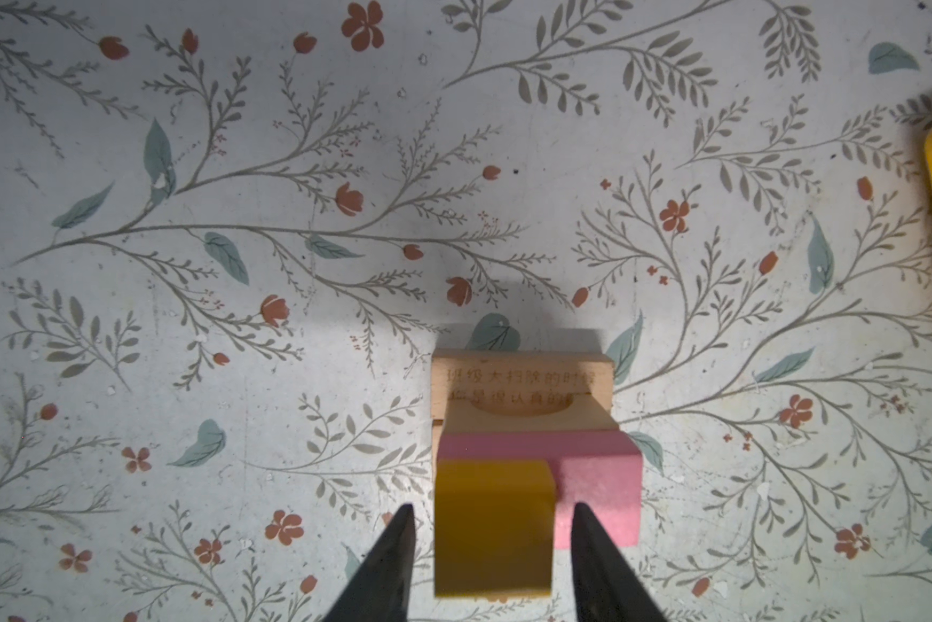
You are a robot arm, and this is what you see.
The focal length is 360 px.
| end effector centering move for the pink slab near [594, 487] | 3.1 cm to the right, 0.0 cm up |
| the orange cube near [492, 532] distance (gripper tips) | 0.6 cm |
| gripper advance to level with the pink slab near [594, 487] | 1.1 cm |
